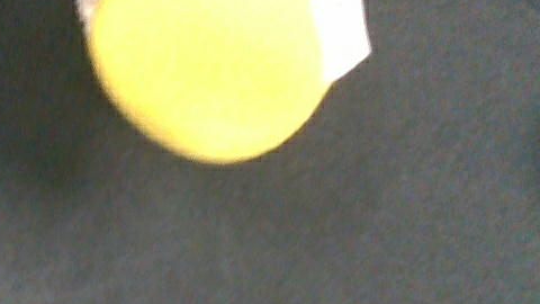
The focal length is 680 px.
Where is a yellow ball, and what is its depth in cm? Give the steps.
Pixel: (204, 44)
Opposite edges: (91, 59), (320, 59)
Span in the image = 320 - 91 = 229 px
True span ≈ 6.2 cm
Distance = focal length * true span / span in the image = 680 * 6.2 / 229 = 18.4 cm
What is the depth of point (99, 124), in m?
0.232
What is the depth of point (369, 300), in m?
0.230
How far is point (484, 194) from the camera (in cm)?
22.8
